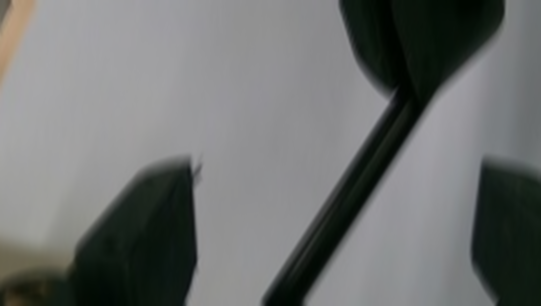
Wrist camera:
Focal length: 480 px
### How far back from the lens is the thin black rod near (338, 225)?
around 9.7 centimeters

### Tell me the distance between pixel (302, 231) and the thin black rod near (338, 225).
around 10.5 centimeters

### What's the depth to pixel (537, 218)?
around 7.6 centimeters

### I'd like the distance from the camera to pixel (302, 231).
around 20.0 centimeters

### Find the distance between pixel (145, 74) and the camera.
around 29.8 centimeters

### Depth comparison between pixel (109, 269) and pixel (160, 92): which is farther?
pixel (160, 92)

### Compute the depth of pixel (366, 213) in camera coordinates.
around 18.8 centimeters

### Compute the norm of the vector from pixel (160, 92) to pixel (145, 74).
around 2.2 centimeters

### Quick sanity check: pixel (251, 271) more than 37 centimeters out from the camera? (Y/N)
N

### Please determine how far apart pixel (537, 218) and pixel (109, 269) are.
around 6.7 centimeters

